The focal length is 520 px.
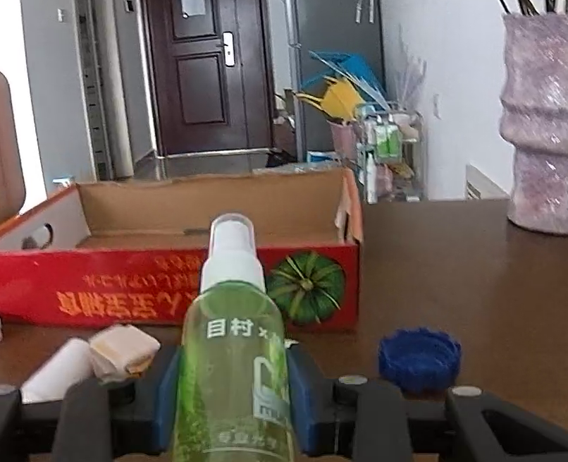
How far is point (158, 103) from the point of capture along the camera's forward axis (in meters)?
4.780

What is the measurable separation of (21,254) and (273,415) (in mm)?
337

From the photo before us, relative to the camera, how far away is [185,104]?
478.3cm

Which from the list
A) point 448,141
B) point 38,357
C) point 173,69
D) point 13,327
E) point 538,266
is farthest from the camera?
point 173,69

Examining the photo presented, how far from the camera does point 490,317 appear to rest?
0.388m

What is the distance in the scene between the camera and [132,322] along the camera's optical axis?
0.398 metres

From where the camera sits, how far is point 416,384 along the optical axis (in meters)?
0.297

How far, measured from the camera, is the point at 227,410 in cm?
11.1

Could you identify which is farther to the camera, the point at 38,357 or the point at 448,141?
the point at 448,141

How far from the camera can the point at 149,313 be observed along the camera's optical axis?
1.278 feet

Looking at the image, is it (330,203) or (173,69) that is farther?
(173,69)

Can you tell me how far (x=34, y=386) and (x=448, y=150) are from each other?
167.5 centimetres

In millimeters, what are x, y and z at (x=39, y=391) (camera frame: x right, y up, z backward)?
(-145, -97, -280)

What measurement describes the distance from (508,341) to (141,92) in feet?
15.370

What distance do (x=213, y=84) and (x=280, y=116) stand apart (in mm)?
748

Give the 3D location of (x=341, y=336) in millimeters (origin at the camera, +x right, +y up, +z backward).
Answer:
(42, -76, -375)

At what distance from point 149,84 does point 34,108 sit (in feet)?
7.146

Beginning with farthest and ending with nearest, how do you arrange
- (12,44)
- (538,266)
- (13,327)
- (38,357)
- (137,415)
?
(12,44), (538,266), (13,327), (38,357), (137,415)

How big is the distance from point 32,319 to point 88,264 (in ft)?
0.283

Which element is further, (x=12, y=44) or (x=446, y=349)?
(x=12, y=44)

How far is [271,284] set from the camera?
37.1 centimetres

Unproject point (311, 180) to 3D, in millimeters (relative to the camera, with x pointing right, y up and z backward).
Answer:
(30, 54, -572)

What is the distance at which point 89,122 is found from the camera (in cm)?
353.1
